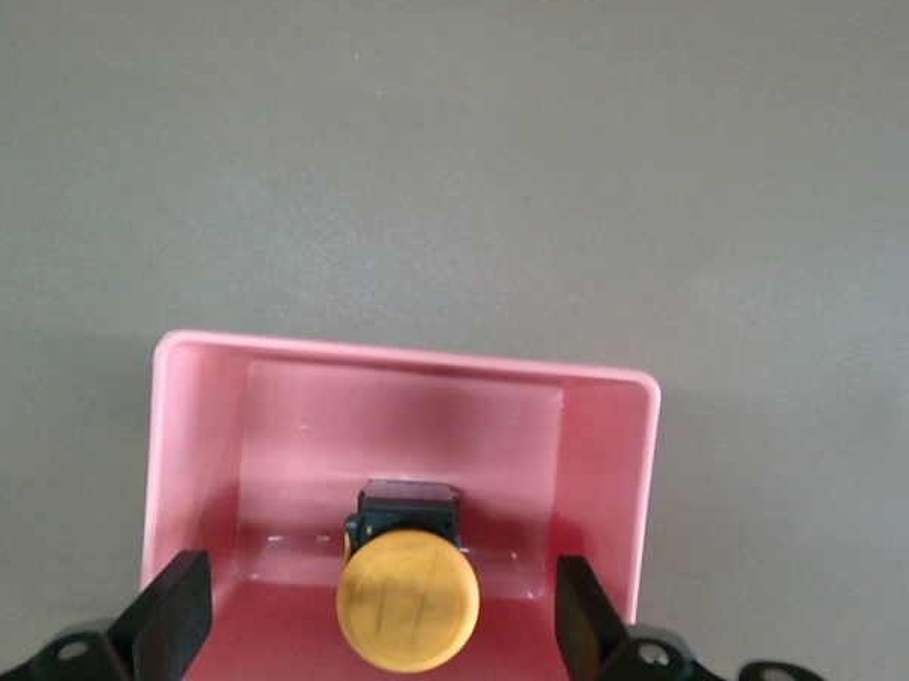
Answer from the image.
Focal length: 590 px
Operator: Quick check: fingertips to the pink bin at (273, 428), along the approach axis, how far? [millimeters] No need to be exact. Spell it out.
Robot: Seventy-six millimetres
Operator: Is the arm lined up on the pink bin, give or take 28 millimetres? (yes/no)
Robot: No
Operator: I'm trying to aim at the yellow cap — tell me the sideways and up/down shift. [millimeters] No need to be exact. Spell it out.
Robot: Right: six millimetres and down: four millimetres
